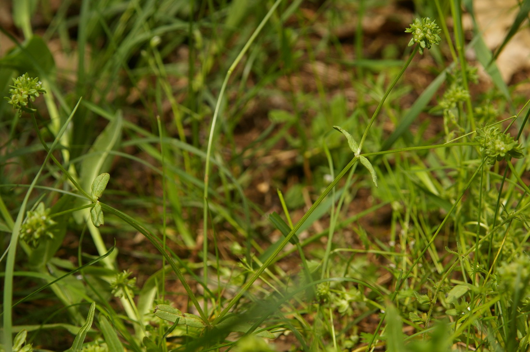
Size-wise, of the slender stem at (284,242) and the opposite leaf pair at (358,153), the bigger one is the slender stem.
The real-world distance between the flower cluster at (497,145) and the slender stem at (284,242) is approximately 8.1 cm.
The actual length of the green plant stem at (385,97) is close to 4.3 cm.
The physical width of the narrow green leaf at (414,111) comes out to 0.5 cm.
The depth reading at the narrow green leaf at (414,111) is 29.2 cm.
